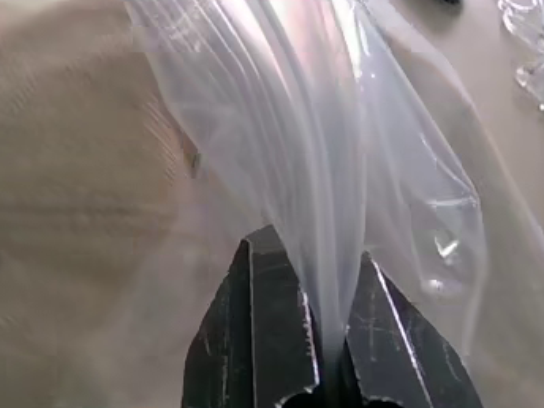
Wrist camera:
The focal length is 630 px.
Please tell me the depth of the surface at (215, 358) as seen from the camera. Roughly is fine.
Answer:
around 70 mm
Please tell me the depth of the surface at (94, 372) as seen from the camera. Roughly is fine.
Answer:
around 155 mm
Please tell me the depth of the surface at (407, 375) as seen from the camera. Roughly is fine.
Answer:
around 68 mm
